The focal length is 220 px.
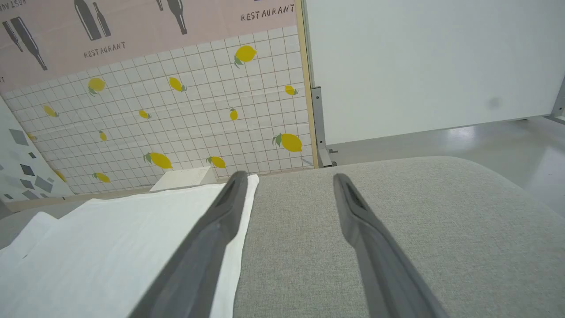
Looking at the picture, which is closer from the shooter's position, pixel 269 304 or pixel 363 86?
pixel 269 304

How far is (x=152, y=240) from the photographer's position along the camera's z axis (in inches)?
12.06

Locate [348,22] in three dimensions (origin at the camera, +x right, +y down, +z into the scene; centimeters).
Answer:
(25.9, -53.8, 84.1)

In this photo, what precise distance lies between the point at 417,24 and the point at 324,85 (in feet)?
1.39

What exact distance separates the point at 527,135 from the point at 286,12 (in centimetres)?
127.4

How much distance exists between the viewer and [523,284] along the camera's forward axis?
19.1 cm

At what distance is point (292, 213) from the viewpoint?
0.31 metres

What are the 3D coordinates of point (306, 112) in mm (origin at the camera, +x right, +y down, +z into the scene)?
(91, -179, 841)

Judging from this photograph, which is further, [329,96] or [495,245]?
[329,96]

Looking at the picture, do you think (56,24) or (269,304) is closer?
(269,304)

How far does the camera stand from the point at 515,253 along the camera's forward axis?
0.719 ft

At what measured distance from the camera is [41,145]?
37.92 inches

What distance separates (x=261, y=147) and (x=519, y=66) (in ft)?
3.83

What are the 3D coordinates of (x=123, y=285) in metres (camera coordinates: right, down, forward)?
(-0.187, 0.147, 0.245)

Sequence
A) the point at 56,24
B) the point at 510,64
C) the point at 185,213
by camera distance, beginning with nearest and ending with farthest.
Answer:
the point at 185,213 → the point at 56,24 → the point at 510,64

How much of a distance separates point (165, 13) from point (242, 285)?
2.774 feet

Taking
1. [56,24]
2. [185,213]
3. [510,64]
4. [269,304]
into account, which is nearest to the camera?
[269,304]

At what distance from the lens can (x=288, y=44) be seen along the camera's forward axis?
0.72 meters

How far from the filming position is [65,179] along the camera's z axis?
3.489ft

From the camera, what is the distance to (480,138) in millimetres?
1062

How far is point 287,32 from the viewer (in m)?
0.71

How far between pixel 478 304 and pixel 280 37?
30.56 inches
